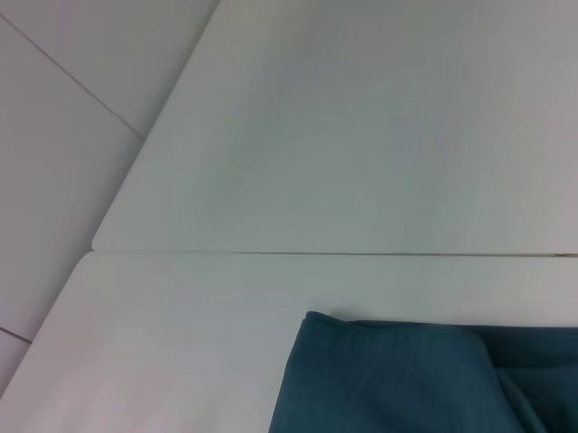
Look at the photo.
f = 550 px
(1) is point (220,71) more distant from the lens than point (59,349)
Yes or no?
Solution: Yes
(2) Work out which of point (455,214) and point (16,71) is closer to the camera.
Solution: Point (455,214)
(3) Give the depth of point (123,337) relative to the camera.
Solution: 27.0 inches
